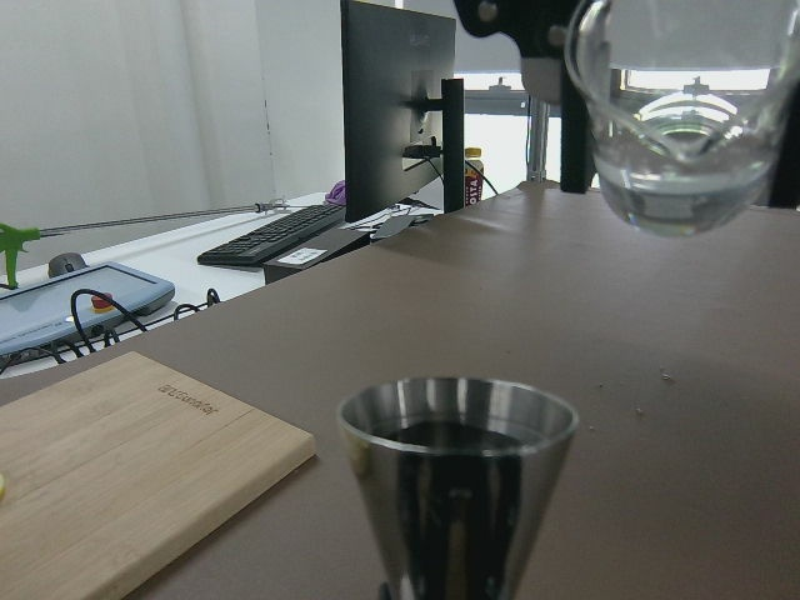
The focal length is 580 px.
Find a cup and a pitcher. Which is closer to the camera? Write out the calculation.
Cup: pixel (456, 483), depth ≈ 9.7 cm
Pitcher: pixel (680, 111), depth ≈ 12.4 cm
Depths: 9.7 < 12.4
Closer: cup
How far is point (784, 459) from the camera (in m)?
0.41
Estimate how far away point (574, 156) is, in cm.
17.3
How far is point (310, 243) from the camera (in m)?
1.06
